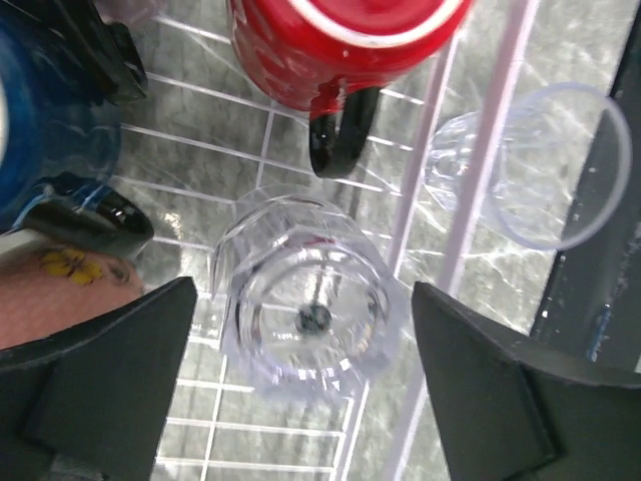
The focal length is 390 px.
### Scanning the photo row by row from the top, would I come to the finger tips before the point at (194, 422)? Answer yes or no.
yes

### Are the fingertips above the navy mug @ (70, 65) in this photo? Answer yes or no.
no

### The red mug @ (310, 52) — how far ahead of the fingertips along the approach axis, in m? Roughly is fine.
0.04

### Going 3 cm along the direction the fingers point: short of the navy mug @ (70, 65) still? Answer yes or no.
yes

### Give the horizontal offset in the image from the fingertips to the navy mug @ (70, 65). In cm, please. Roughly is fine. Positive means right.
-8

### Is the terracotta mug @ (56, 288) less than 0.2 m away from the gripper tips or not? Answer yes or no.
yes

